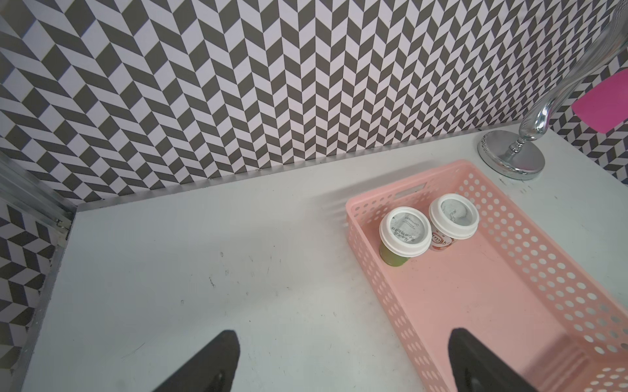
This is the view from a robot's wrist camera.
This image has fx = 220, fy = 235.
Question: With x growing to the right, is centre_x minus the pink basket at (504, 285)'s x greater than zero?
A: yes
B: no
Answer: B: no

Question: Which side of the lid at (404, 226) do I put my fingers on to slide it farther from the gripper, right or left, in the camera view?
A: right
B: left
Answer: B: left

